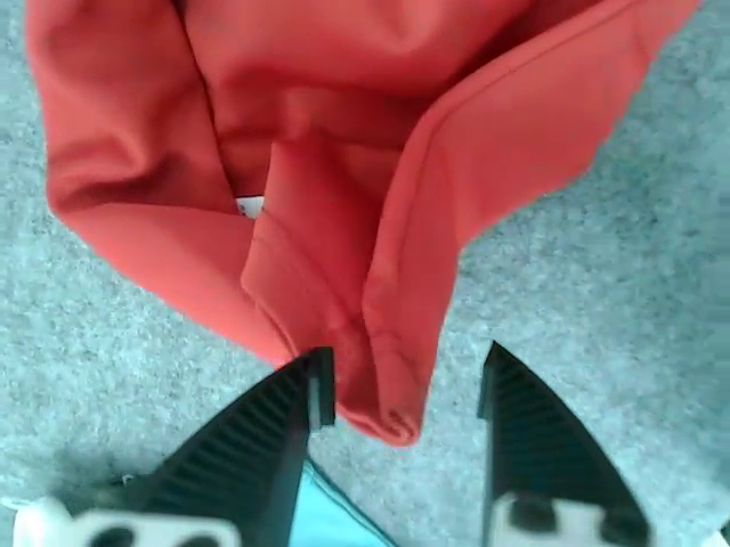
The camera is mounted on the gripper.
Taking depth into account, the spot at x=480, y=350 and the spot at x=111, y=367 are 135mm apart.
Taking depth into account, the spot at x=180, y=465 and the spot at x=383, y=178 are 101mm apart.
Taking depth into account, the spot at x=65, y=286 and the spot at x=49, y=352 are 29mm apart.
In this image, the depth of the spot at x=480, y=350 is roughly 184mm.
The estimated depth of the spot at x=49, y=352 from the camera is 189mm.
